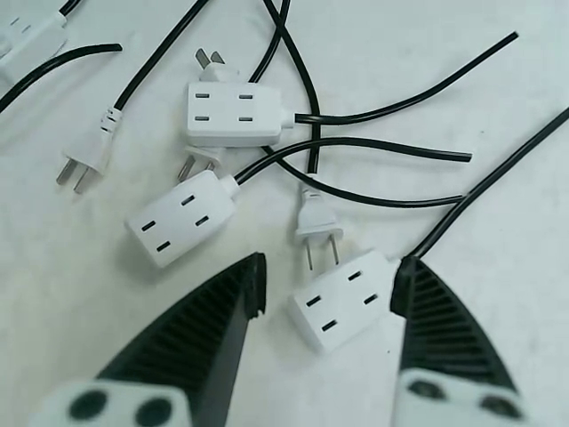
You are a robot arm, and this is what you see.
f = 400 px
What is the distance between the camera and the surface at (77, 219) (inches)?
8.8
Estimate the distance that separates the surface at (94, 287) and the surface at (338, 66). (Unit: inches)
7.4
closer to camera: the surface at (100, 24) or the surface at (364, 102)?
surface at (364, 102)
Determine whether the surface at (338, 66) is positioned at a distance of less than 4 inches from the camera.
No.
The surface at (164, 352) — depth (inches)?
3.5
